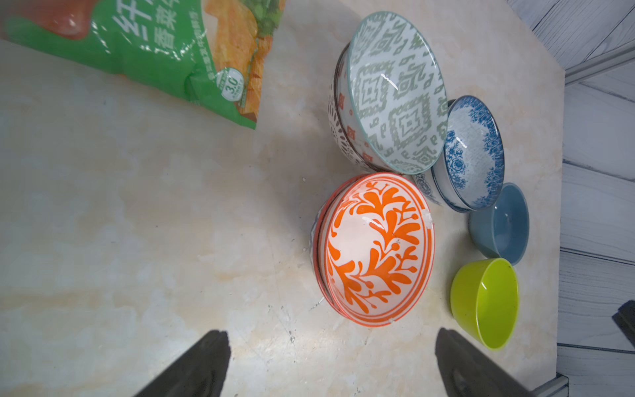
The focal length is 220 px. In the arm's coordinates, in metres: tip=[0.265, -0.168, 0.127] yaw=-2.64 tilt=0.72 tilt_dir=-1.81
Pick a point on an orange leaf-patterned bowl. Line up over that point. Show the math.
Orange leaf-patterned bowl: at (378, 255)
Spot straight below the gripper: (257, 275)
Gap right in the picture ≈ 0.106 m
Gap up in the picture ≈ 0.013 m
Picture right, in the arm's axes = (cos(yaw), sin(yaw)) = (cos(-2.64), sin(-2.64)) = (-0.877, -0.481)
Picture up, in the arm's axes = (-sin(yaw), cos(yaw)) = (0.481, -0.877)
Move = gap right × picture right + gap up × picture up = 0.106 × (-0.877, -0.481) + 0.013 × (0.481, -0.877) = (-0.087, -0.062) m
Target = tip + move = (0.265, -0.168) + (-0.087, -0.062) = (0.178, -0.230) m
Distance to move = √((-0.087)² + (-0.062)²) = 0.107 m
Already lined up (within 0.02 m)? 0.107 ≥ 0.02, so no
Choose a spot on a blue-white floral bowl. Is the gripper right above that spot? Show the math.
Blue-white floral bowl: at (468, 175)
Spot straight below the gripper: (257, 275)
Gap right in the picture ≈ 0.243 m
Gap up in the picture ≈ 0.096 m
Picture right, in the arm's axes = (cos(yaw), sin(yaw)) = (cos(-2.64), sin(-2.64)) = (-0.877, -0.481)
Picture up, in the arm's axes = (-sin(yaw), cos(yaw)) = (0.481, -0.877)
Move = gap right × picture right + gap up × picture up = 0.243 × (-0.877, -0.481) + 0.096 × (0.481, -0.877) = (-0.167, -0.201) m
Target = tip + move = (0.265, -0.168) + (-0.167, -0.201) = (0.098, -0.369) m
Distance to move = √((-0.167)² + (-0.201)²) = 0.261 m
Lined up (within 0.02 m)? 0.261 ≥ 0.02, so no
